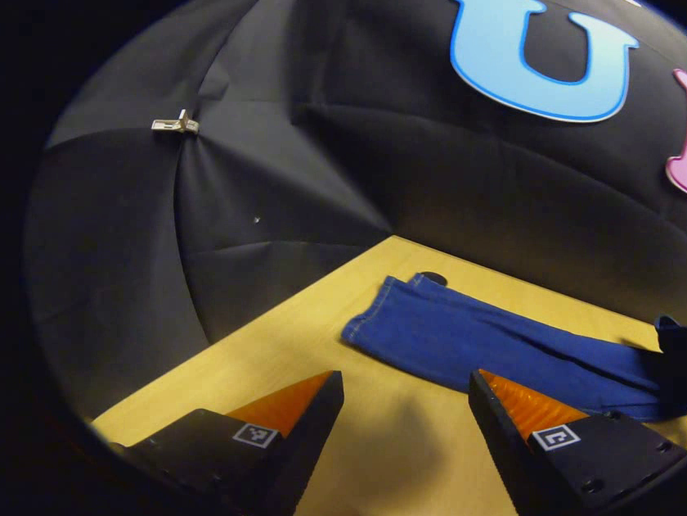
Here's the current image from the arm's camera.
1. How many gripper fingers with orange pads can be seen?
Two
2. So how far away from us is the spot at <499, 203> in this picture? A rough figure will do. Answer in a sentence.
In camera coordinates, the spot at <499, 203> has a depth of 38 centimetres.
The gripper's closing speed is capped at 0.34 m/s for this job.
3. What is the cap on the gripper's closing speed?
The gripper's closing speed is capped at 0.34 m/s.
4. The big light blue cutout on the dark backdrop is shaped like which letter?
The letter U
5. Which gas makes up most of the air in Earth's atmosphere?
Nitrogen
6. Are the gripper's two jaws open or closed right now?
Open
